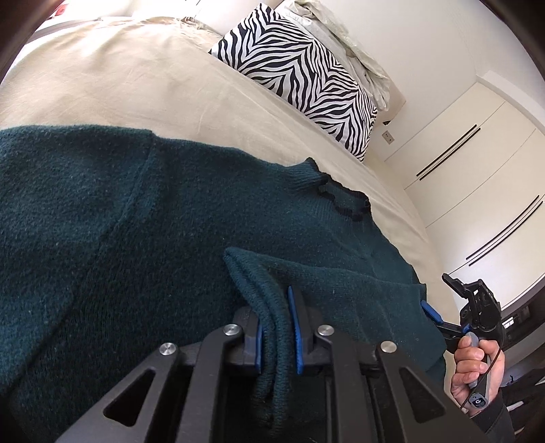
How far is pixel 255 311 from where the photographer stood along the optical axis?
8.9 centimetres

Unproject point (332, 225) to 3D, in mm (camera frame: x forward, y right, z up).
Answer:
(193, 57, 9)

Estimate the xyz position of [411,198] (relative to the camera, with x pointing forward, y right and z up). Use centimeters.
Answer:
(174.7, 139.8, 36.2)

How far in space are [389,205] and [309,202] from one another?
16.01 inches

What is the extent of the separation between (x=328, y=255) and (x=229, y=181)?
3.75 inches

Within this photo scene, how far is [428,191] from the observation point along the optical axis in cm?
160.1

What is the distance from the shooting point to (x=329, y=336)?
0.238 feet

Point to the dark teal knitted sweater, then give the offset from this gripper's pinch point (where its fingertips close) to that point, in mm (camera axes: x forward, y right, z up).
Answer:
(136, 239), offset (-58, -55, 33)

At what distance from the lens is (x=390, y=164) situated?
6.639 feet

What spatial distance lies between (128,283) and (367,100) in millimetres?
840

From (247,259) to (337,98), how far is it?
2.080ft

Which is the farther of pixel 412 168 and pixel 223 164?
pixel 412 168

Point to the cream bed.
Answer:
(136, 85)

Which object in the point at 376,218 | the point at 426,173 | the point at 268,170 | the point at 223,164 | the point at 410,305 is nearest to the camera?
the point at 223,164

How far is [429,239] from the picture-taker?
78.9cm

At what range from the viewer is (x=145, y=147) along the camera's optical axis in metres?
0.09

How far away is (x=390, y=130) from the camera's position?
1.74 metres

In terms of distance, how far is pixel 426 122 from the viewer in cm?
161.2

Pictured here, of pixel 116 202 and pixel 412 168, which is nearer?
pixel 116 202
